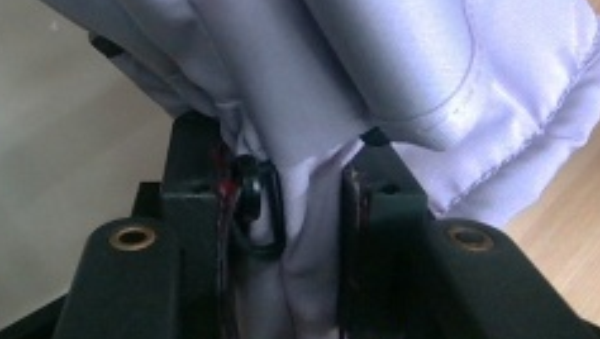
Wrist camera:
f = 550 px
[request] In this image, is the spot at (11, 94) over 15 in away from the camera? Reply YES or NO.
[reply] NO
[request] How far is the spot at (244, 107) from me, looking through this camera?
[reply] The camera is 0.081 m from the spot at (244, 107).
